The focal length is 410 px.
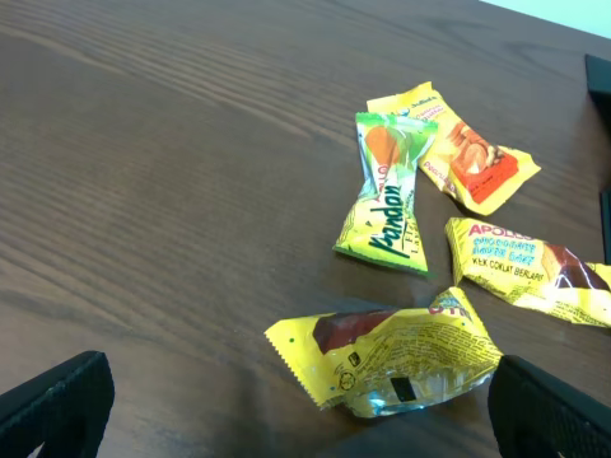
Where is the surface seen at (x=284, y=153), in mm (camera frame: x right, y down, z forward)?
(-15, -55, 299)

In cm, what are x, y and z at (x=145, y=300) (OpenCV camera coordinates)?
(-8.5, 3.8, 21.7)

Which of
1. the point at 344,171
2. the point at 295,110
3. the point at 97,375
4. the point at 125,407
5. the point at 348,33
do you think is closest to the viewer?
the point at 97,375

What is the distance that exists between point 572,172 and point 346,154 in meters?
0.18

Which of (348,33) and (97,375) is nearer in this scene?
(97,375)

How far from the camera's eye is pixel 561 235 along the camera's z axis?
289 millimetres

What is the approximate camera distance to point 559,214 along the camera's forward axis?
0.30 meters

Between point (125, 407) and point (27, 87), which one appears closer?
point (125, 407)

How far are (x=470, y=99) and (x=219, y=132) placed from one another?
23.0 centimetres

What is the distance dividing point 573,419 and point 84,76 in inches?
14.34

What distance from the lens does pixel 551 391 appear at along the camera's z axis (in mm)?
75

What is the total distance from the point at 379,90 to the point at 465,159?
0.12 metres

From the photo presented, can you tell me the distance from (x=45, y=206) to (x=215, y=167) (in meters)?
0.11

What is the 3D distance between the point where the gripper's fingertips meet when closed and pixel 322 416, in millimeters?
115

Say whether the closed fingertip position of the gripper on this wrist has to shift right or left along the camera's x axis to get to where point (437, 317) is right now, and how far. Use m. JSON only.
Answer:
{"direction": "right", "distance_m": 0.063}

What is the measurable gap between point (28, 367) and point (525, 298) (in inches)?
10.43

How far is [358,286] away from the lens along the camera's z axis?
0.789ft

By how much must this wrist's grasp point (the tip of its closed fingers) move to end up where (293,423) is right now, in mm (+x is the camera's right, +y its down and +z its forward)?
(-3, 57, 96)

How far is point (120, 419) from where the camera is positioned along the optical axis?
0.597ft

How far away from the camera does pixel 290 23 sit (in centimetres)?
41.3

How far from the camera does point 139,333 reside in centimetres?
20.6

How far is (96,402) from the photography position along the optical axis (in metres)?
0.09

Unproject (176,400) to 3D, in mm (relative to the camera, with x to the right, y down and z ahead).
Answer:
(-60, 80, 190)

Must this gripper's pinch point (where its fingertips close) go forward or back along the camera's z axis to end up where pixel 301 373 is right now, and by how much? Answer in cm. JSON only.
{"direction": "forward", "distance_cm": 8.8}

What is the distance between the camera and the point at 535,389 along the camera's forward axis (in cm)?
7.9

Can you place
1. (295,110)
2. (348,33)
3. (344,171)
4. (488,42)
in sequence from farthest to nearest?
(488,42) → (348,33) → (295,110) → (344,171)

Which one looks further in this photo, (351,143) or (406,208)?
(351,143)
